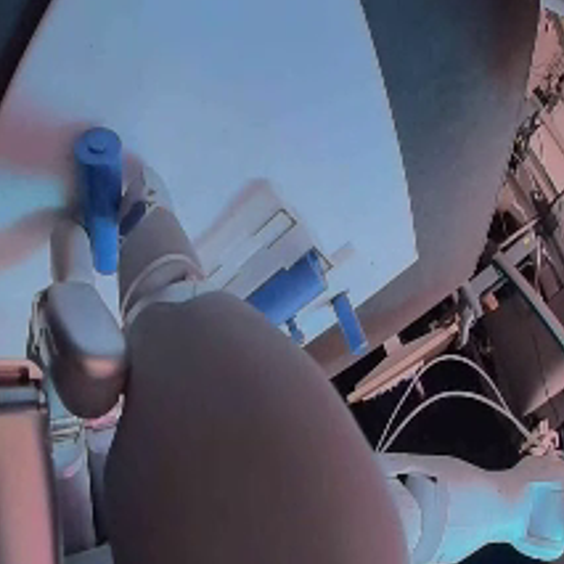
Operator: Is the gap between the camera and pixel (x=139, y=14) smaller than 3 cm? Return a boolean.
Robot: false
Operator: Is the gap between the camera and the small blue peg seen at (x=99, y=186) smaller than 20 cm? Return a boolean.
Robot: true
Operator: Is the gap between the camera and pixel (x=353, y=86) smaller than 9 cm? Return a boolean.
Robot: false
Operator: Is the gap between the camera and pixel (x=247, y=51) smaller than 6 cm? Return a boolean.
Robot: false
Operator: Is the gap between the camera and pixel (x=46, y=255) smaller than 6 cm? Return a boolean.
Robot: false
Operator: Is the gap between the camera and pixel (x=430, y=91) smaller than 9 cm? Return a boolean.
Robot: false
